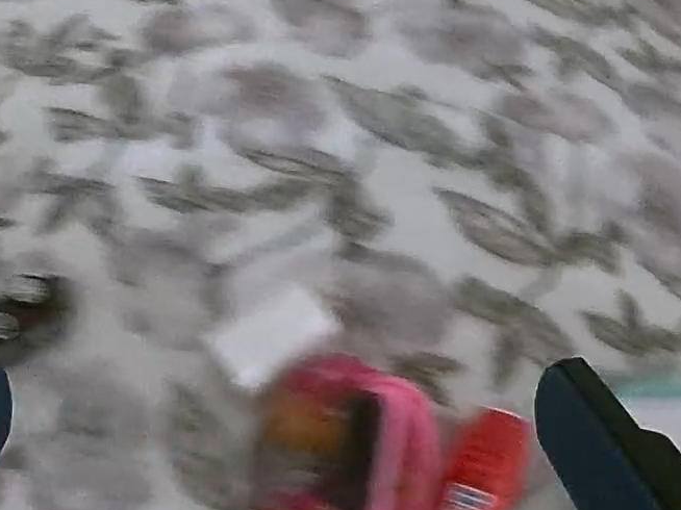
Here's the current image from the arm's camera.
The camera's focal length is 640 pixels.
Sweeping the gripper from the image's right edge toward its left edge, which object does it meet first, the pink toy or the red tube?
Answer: The red tube.
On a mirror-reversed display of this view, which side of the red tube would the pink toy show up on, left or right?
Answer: Right.
